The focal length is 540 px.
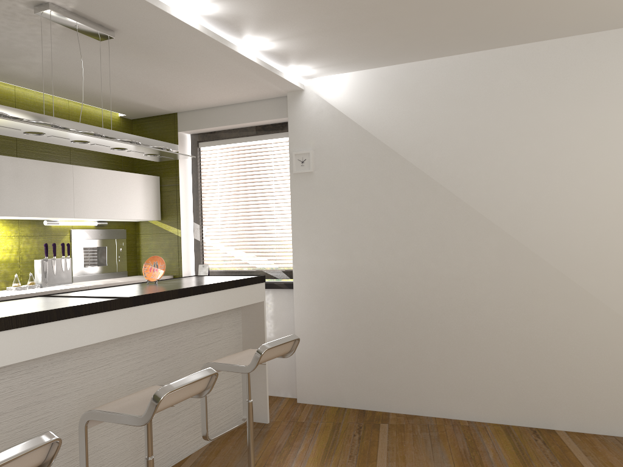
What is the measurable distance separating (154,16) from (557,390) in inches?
141

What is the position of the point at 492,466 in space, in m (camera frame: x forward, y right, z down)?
(3.25, 1.09, 1.40)

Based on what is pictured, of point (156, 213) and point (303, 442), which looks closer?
point (303, 442)

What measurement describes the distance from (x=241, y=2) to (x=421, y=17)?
1110mm

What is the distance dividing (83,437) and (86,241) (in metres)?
2.96

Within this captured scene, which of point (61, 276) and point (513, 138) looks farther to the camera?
point (61, 276)

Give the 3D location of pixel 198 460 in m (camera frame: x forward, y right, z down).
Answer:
(3.49, -0.73, 1.46)

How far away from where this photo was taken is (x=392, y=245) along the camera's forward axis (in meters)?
4.28

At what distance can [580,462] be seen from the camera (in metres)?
3.27

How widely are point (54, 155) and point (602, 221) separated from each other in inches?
170

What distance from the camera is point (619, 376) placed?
364 centimetres

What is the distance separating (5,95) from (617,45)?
4478 mm

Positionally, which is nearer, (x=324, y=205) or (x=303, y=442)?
(x=303, y=442)

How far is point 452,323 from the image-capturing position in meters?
4.09

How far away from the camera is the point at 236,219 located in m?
5.22

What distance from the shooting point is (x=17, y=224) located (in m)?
4.26

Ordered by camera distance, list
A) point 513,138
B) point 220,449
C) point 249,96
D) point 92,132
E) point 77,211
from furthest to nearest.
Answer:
point 249,96 → point 77,211 → point 513,138 → point 220,449 → point 92,132

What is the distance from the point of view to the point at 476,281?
13.2 feet

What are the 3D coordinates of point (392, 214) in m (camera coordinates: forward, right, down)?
(4.27, 0.64, -0.15)

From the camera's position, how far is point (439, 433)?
3803 millimetres

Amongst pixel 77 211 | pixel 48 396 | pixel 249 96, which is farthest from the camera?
pixel 249 96

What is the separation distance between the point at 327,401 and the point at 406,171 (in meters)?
2.00

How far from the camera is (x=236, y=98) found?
4.79m
